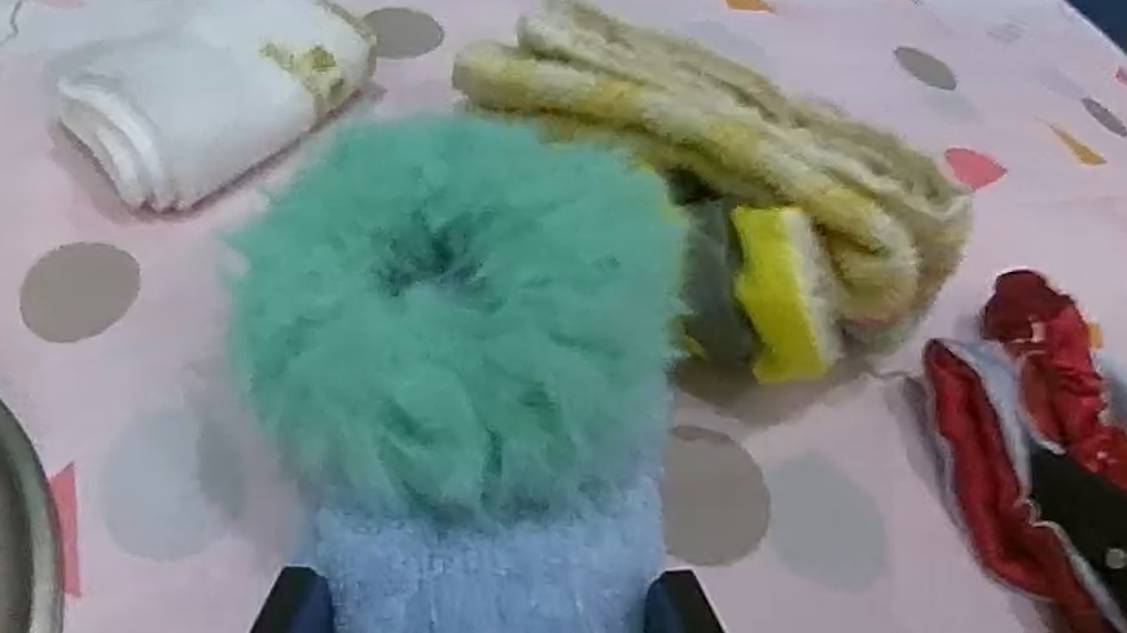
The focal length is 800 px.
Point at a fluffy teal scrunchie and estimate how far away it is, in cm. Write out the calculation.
Position in the image: (455, 295)
Edges: (234, 303), (673, 328)
Span in pixels = sqrt((673 - 234)^2 + (328 - 303)^2) = 440 px
Physical span ≈ 7.2 cm
Distance = focal length * physical span / span in pixels = 800 * 7.2 / 440 = 13.1 cm
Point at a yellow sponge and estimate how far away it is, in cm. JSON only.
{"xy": [779, 295], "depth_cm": 14.0}
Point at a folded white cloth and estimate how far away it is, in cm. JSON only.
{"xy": [215, 101], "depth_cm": 19.0}
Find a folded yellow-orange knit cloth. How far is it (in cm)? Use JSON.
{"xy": [707, 127], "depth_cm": 15.2}
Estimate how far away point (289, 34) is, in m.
0.21
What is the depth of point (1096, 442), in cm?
15.5
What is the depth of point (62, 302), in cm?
17.2
